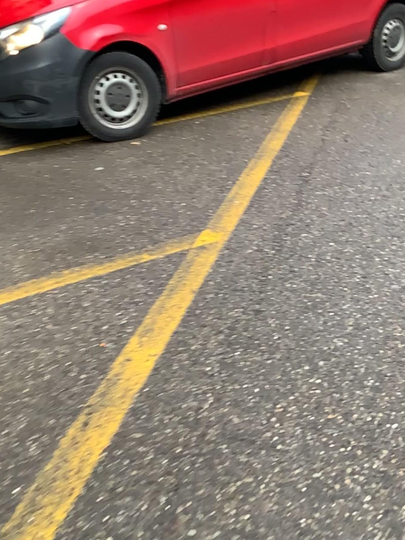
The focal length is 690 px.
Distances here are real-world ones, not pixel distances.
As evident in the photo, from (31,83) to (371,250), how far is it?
111 inches

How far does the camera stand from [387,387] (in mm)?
2174

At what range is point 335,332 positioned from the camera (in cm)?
250

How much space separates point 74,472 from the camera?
6.36ft

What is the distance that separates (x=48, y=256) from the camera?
330cm

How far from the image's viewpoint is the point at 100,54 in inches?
194

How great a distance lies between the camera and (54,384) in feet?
7.66

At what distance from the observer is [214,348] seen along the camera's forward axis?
2461 mm

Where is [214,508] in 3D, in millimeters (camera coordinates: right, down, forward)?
(31, 606, 1774)

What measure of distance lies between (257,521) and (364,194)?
2417 millimetres

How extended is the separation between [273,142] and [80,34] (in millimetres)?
1566

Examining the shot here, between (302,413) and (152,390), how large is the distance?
0.50 m

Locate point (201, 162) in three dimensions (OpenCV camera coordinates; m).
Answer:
(-0.01, -0.71, 4.54)

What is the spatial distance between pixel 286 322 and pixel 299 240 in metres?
0.76

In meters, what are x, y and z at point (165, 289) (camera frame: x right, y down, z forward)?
(-0.15, 0.08, 2.90)

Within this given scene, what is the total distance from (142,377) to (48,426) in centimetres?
36

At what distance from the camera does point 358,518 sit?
1.70 m

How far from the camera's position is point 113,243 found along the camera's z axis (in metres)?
3.39
